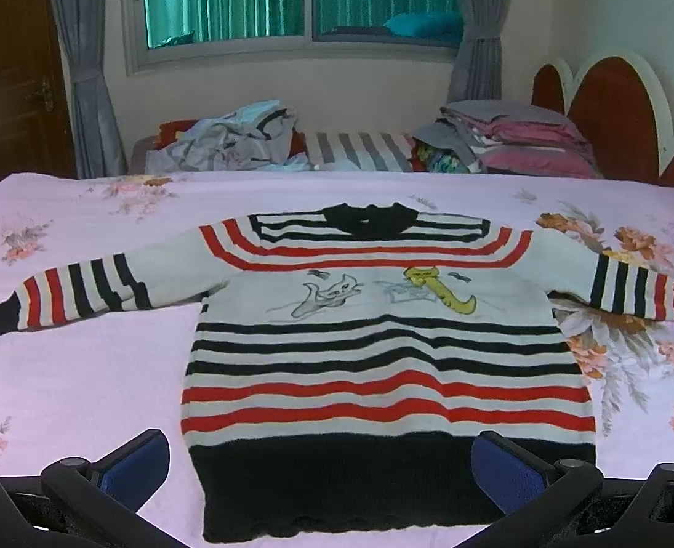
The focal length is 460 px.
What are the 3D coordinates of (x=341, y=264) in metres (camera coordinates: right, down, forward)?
(0.006, -0.014, 0.657)

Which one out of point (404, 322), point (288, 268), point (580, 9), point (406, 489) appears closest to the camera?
point (406, 489)

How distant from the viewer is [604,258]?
669 mm

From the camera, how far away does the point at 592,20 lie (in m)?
1.656

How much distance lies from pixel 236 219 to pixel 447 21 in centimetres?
201.9

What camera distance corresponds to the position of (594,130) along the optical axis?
162.7cm

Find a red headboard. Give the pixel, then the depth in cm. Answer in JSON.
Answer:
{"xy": [630, 132], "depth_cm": 141.8}

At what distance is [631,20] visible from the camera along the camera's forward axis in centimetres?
138.9

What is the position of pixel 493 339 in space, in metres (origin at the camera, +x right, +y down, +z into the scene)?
(0.189, 0.076, 0.528)

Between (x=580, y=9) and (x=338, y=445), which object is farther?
(x=580, y=9)

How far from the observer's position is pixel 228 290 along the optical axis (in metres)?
0.599

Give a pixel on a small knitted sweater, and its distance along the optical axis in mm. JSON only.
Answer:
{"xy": [384, 365], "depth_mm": 484}

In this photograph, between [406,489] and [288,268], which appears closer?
[406,489]

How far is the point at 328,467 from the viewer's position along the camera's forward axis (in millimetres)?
368

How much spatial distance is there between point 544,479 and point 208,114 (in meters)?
2.293

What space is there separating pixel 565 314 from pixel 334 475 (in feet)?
1.269

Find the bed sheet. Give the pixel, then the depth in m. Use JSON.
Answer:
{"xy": [14, 378], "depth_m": 0.428}

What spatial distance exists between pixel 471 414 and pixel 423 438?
0.201ft

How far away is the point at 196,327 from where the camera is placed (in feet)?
1.771

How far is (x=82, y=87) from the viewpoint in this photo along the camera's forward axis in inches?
71.90
